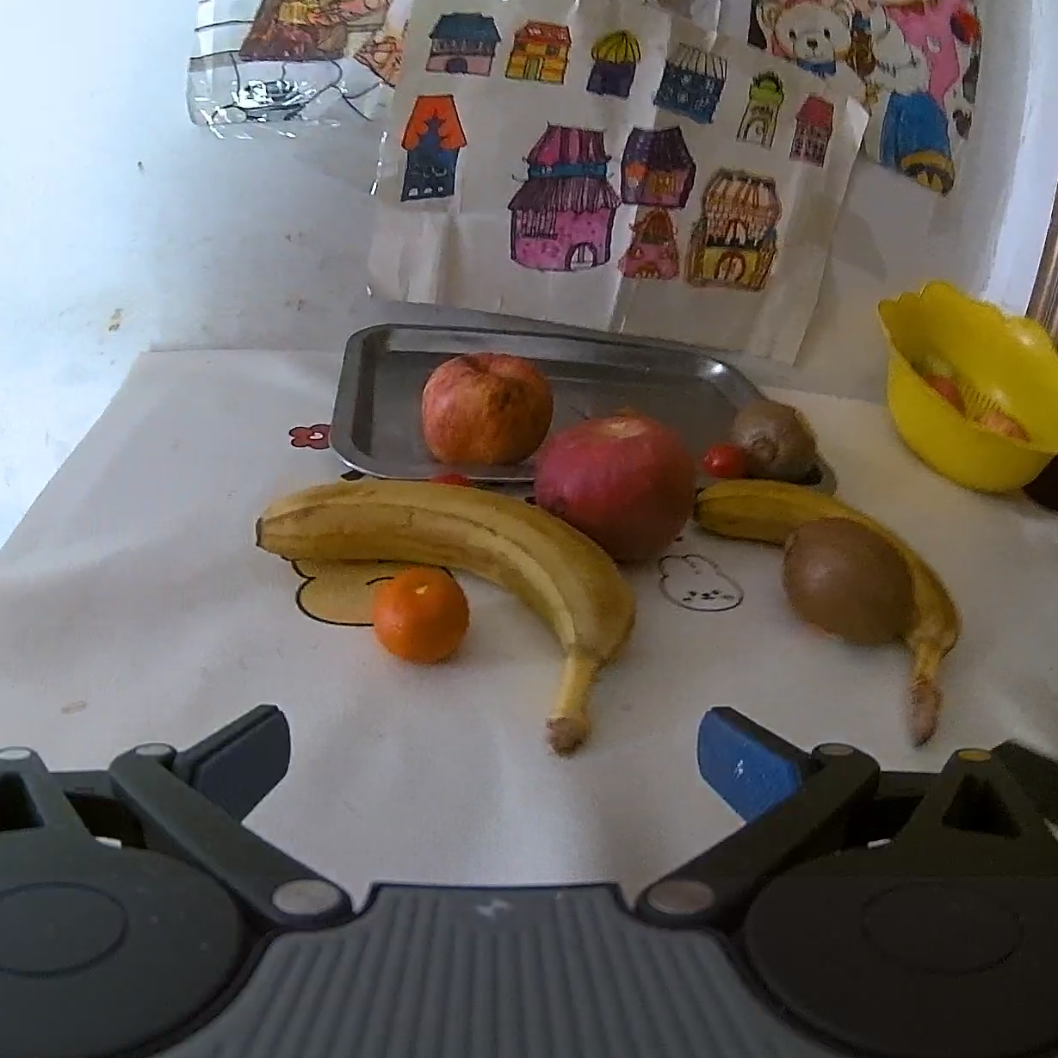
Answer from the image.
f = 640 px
open gripper how much for the small orange? Answer in metres. Digits only.
0.033
Quick one: is the apple located at [485, 405] under 0.04 m wide?
no
Which is more close to camera, the yellow bowl or the white cloth located at [132, 615]?
white cloth
